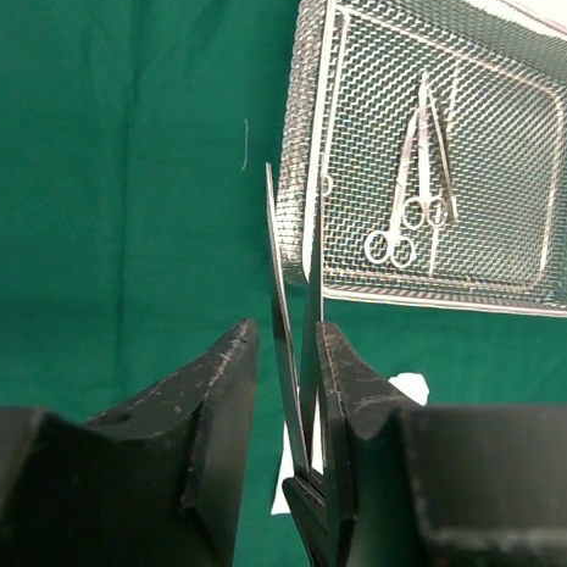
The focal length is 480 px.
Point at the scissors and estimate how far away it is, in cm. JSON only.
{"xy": [432, 206], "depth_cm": 43.5}
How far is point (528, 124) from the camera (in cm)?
48.5
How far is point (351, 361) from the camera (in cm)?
10.6
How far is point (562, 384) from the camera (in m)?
0.555
